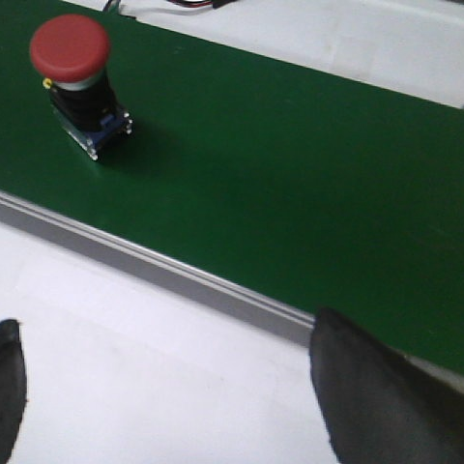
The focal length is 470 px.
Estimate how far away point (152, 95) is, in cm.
30.1
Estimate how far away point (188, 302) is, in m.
0.317
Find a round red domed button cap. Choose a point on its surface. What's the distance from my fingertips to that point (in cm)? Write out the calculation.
Where the fingertips would meet: at (175, 351), depth ≈ 11.7 cm
Round red domed button cap: at (71, 45), depth ≈ 21.5 cm
Ahead = object depth - fingertip depth = 21.5 - 11.7 = 9.8 cm
Right of the fingertips ≈ -4.4 cm
Down from the fingertips ≈ -11.1 cm
Total distance = √(ahead² + right² + down²) = √(9.8² + (-4.4)² + (-11.1)²) = 15.4 cm
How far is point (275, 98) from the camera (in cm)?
29.3
